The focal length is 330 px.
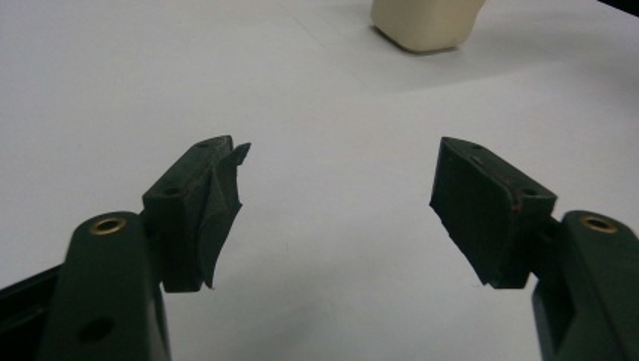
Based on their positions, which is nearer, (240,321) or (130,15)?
(240,321)

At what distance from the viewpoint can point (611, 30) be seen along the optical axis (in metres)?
0.429

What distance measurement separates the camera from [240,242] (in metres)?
0.151

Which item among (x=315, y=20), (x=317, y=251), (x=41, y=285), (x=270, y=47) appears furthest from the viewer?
(x=315, y=20)

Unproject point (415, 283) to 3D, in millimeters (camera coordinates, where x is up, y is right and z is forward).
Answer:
(-47, 43, 148)

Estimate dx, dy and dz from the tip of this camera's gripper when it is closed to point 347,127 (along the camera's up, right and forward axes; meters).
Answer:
(0.031, 0.014, 0.112)

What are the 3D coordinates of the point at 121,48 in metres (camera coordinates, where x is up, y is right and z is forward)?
(0.103, -0.154, 0.252)

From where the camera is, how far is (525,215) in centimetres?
7.5

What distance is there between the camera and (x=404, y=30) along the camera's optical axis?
293 millimetres

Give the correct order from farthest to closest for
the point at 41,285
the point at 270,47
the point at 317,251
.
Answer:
the point at 270,47
the point at 317,251
the point at 41,285

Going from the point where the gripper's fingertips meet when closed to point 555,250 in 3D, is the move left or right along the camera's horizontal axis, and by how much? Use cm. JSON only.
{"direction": "right", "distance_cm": 4.7}

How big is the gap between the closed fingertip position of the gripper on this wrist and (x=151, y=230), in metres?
0.057

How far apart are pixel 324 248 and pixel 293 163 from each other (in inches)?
2.30

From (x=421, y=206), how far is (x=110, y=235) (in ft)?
0.491

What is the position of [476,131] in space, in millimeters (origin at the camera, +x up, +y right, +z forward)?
(36, 114, 236)

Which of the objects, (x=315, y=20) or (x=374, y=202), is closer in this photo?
(x=374, y=202)

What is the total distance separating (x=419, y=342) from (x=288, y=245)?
6.8 centimetres

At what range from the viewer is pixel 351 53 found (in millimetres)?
295

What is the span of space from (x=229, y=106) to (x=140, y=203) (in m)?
0.091

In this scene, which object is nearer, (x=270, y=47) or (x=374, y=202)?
(x=374, y=202)

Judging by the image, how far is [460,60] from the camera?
12.33 inches

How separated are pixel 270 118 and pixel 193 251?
0.150 m

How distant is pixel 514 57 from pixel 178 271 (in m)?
0.378

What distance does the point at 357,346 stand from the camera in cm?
12.6

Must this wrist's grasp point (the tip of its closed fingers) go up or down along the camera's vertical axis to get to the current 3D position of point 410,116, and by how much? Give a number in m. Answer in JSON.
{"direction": "up", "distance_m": 0.042}

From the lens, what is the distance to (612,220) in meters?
0.072

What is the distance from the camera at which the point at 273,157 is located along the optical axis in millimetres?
191
